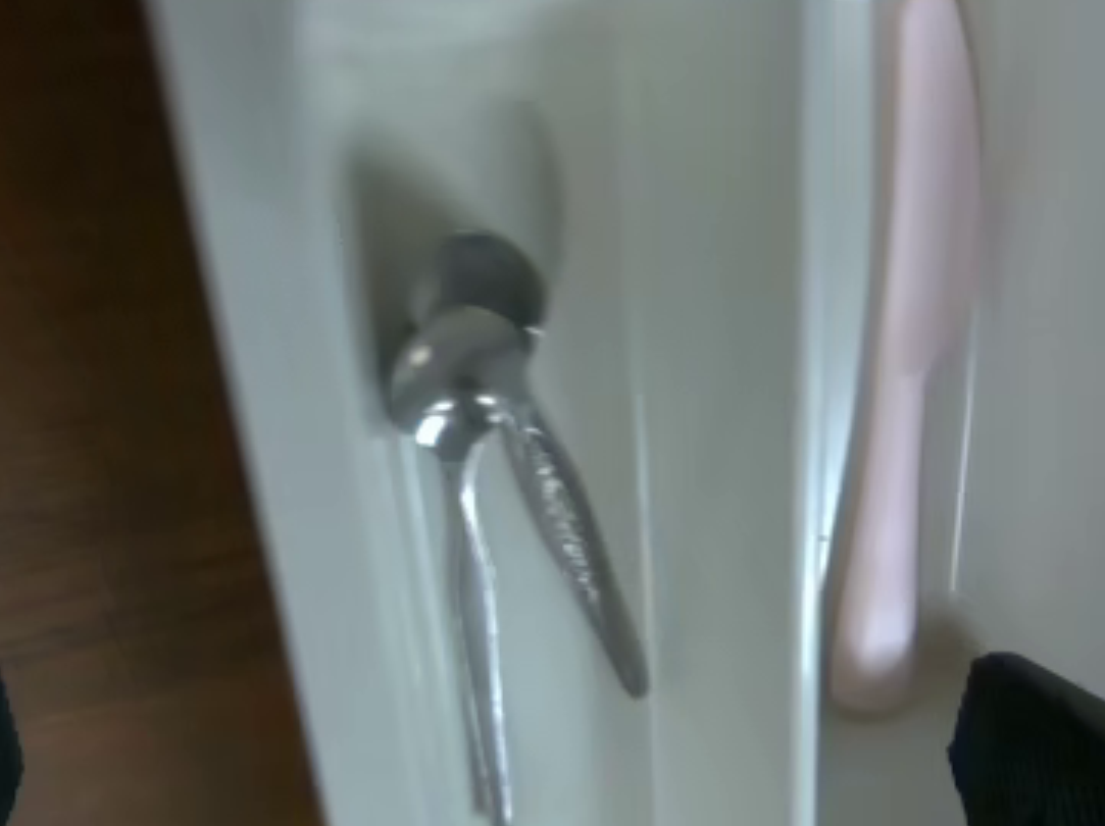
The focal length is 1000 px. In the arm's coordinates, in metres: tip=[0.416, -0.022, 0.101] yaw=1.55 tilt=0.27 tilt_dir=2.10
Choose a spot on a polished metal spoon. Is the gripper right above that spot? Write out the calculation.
Polished metal spoon: at (479, 286)
Spot straight below the gripper: (368, 382)
Gap right in the image ≈ 0.021 m
Gap up in the image ≈ 0.018 m
Image right, in the arm's axes = (cos(yaw), sin(yaw)) = (cos(1.55), sin(1.55)) = (0.021, 1.000)
Image up, in the arm's axes = (-sin(yaw), cos(yaw)) = (-1.000, 0.021)
Move = gap right × image right + gap up × image up = 0.021 × (0.021, 1.000) + 0.018 × (-1.000, 0.021) = (-0.018, 0.021) m
New position = tip + move = (0.416, -0.022) + (-0.018, 0.021) = (0.398, -0.001) m
Distance to move = √((-0.018)² + 0.021²) = 0.028 m
Lined up (within 0.02 m)? 0.028 ≥ 0.02, so no
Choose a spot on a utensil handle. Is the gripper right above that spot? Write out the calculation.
Utensil handle: at (472, 567)
Spot straight below the gripper: (368, 382)
Gap right in the image ≈ 0.023 m
Gap up in the image ≈ -0.049 m
Image right, in the arm's axes = (cos(yaw), sin(yaw)) = (cos(1.55), sin(1.55)) = (0.021, 1.000)
Image up, in the arm's axes = (-sin(yaw), cos(yaw)) = (-1.000, 0.021)
Move = gap right × image right + gap up × image up = 0.023 × (0.021, 1.000) + (-0.049) × (-1.000, 0.021) = (0.049, 0.022) m
New position = tip + move = (0.416, -0.022) + (0.049, 0.022) = (0.465, 0.000) m
Distance to move = √(0.049² + 0.022²) = 0.054 m
Lined up (within 0.02 m)? 0.054 ≥ 0.02, so no
